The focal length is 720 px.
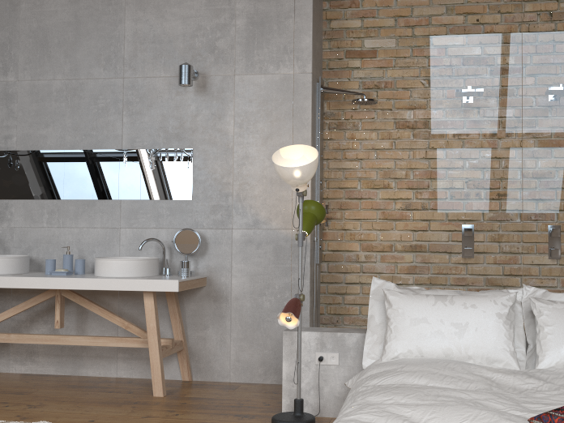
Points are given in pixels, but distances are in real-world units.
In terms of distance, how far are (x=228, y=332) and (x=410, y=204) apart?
1738 mm

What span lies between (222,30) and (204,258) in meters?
1.69

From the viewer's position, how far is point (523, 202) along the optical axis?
4205 mm

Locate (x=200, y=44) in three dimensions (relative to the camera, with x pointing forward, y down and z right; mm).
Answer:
(5366, -1235, -601)

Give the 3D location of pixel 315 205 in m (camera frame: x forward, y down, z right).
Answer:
(4.28, -0.04, 0.20)

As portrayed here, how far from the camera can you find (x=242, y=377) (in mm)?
5218

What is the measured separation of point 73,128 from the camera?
5579mm

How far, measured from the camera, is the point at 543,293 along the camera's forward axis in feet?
12.9

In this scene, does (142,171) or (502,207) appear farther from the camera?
(142,171)

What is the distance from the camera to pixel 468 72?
4.30 m

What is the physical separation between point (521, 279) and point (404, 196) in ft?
2.79

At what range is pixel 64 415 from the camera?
171 inches

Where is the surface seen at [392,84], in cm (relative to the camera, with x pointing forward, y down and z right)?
(440, -79, 68)

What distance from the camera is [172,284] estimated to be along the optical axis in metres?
4.76

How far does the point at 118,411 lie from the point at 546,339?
99.4 inches

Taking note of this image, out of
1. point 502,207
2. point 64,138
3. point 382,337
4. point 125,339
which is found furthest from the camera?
point 64,138

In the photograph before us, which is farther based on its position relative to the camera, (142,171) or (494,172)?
(142,171)

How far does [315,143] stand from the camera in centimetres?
450

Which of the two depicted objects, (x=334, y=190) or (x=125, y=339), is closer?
(x=334, y=190)

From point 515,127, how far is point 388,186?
2.77 ft

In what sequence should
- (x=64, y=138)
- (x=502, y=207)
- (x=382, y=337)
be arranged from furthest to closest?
1. (x=64, y=138)
2. (x=502, y=207)
3. (x=382, y=337)

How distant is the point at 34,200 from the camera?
5632mm

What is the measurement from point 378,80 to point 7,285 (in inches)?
112
